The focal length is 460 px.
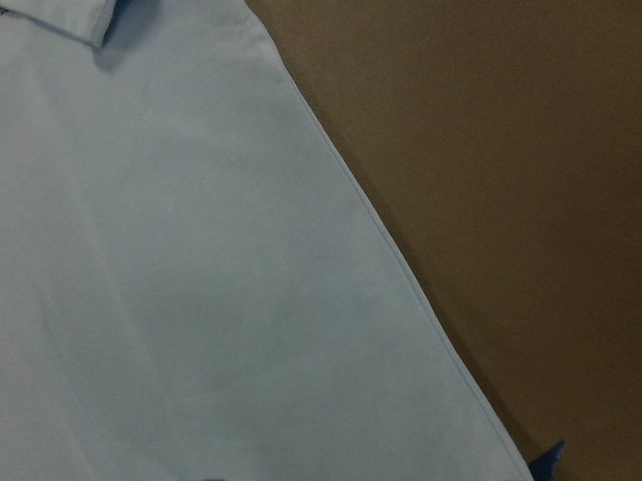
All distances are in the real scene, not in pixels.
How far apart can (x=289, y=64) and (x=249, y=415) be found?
0.200m

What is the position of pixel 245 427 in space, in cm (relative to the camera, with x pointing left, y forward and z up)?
(3.9, 23.7, -9.6)

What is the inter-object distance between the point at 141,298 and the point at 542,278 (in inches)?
8.39

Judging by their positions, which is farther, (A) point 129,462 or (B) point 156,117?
(B) point 156,117

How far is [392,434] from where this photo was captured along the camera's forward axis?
0.728ft

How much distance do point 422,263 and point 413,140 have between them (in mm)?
67

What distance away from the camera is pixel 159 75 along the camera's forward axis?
295mm

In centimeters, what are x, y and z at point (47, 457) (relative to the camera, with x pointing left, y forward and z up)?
(15.1, 25.5, -12.1)

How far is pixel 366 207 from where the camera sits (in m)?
0.249

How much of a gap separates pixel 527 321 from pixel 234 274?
152mm

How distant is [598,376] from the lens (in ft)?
0.691

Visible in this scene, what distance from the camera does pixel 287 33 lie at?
28.3cm

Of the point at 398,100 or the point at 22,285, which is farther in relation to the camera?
the point at 22,285

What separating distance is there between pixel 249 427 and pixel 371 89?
0.194 metres

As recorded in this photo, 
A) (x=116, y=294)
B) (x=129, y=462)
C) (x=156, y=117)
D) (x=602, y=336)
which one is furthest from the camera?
(x=156, y=117)

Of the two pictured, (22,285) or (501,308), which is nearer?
(501,308)

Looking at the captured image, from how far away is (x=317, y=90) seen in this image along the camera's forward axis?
27.1 cm

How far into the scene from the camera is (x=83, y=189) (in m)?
0.287

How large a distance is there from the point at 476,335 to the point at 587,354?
0.049 m

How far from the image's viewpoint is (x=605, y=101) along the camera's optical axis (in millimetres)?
236

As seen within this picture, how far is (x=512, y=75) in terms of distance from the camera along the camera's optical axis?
24.9cm

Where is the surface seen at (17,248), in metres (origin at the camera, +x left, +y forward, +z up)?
(0.190, 0.288, -0.006)

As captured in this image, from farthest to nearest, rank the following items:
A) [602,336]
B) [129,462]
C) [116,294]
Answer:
1. [116,294]
2. [129,462]
3. [602,336]
